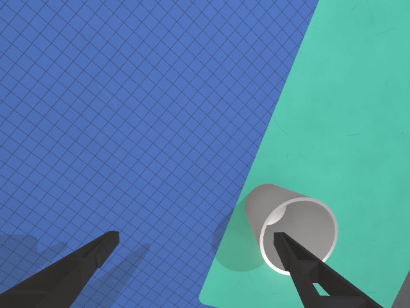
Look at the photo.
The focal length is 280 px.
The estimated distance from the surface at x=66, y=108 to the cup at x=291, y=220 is 25.0 centimetres.
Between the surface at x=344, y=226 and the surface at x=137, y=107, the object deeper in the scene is the surface at x=344, y=226.
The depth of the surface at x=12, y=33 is 24.0 centimetres.
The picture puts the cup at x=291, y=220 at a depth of 29.4 centimetres.
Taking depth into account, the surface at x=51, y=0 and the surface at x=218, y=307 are 35.3 centimetres apart.
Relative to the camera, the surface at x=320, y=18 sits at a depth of 28.0 centimetres.
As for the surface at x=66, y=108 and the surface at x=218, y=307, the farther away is the surface at x=218, y=307.
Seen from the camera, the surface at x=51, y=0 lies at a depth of 24.0 centimetres.
